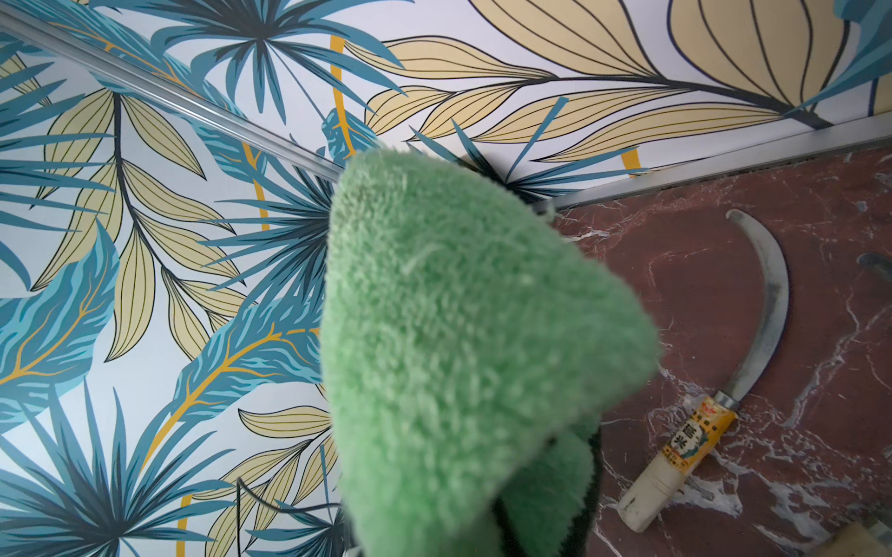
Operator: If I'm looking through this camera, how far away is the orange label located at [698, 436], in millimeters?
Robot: 256 mm
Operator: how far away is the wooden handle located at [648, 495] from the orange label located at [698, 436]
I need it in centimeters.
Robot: 6.5 cm
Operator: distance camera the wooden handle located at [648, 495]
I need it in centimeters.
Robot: 27.0 cm
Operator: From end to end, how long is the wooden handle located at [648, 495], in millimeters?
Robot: 126 mm
